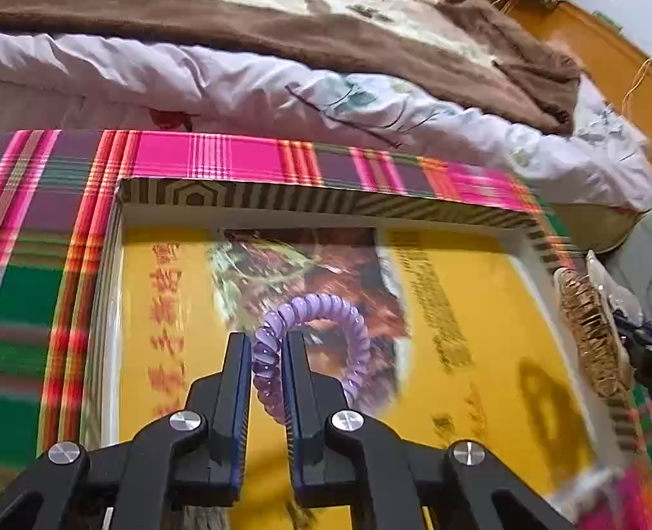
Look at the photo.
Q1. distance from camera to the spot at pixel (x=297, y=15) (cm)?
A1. I'd estimate 68.6 cm.

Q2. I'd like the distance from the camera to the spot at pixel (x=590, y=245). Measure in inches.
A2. About 35.9 in from the camera.

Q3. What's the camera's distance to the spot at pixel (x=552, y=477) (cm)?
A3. About 20.3 cm from the camera.

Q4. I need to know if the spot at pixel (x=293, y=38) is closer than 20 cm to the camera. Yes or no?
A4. no

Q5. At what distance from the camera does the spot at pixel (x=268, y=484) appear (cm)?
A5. Approximately 15.6 cm.

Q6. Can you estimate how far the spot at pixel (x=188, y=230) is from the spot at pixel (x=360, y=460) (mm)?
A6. Around 192 mm, point to point.

